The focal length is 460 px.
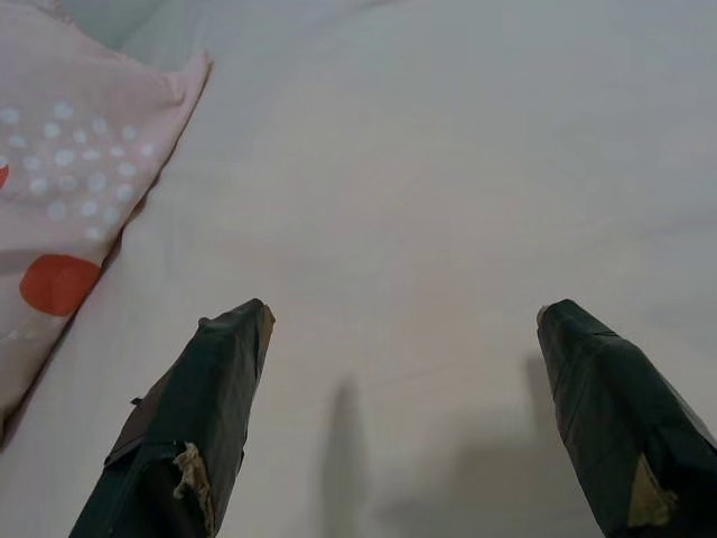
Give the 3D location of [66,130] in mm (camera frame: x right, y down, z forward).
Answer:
(-254, -118, 401)

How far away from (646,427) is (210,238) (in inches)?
10.39

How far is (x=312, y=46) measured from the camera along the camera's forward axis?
1.102 feet

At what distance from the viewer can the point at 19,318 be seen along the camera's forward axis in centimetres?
37.2

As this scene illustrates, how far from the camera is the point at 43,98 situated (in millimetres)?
394

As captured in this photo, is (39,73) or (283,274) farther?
(39,73)

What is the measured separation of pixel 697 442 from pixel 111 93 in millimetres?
500

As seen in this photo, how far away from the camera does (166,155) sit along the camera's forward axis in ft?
1.266

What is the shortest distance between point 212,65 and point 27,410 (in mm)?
335

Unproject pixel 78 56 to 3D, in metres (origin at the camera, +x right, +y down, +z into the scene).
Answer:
(-0.270, -0.203, 0.445)

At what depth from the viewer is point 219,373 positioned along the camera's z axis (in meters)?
0.076

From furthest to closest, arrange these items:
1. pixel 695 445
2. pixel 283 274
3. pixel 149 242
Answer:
pixel 149 242, pixel 283 274, pixel 695 445

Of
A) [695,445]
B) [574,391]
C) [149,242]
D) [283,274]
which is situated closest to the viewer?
[695,445]

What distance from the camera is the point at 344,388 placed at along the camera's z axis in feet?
0.595

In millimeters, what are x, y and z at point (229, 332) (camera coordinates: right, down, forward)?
(-24, 12, 86)

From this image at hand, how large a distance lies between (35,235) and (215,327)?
0.382 m

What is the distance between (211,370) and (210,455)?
1.3cm

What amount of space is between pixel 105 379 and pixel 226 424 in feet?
0.849

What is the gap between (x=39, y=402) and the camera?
33.7 cm

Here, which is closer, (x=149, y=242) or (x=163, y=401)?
(x=163, y=401)

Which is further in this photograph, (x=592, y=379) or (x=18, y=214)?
(x=18, y=214)

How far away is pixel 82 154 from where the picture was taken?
40.5cm

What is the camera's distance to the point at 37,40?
437 millimetres
